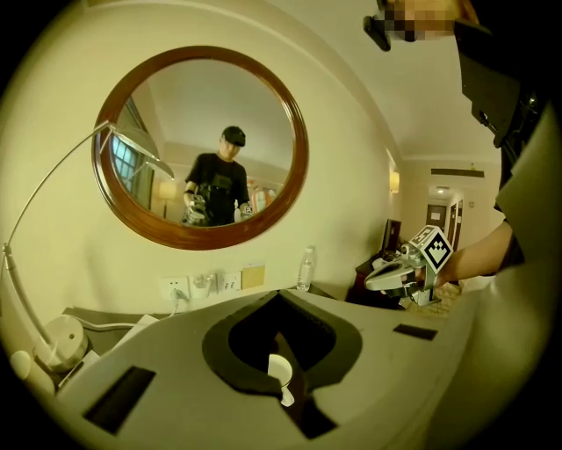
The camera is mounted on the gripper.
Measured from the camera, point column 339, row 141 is 74.1 cm away.
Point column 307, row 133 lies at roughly 57.9 cm from the camera.
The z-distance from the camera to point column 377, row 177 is 123.5 cm.
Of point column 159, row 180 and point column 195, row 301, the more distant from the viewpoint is point column 195, row 301.
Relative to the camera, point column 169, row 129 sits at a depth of 28.7 cm.
